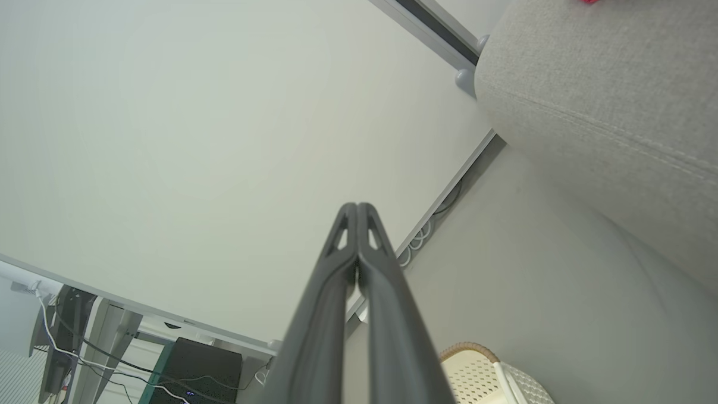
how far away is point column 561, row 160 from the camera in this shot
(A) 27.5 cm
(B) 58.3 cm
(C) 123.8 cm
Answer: A
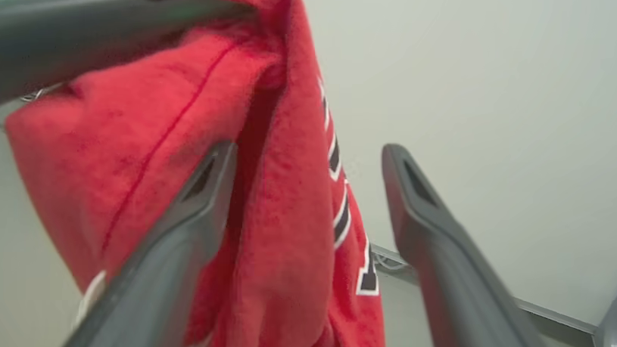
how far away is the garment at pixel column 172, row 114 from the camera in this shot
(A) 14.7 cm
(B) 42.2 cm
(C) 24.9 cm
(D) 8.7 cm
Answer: D
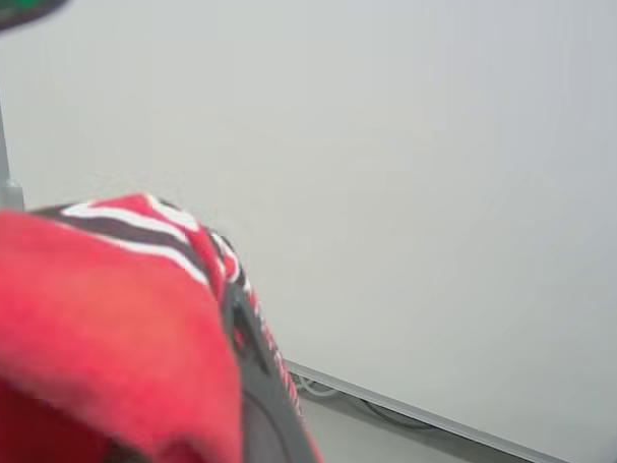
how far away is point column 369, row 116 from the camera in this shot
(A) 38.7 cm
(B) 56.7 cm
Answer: B
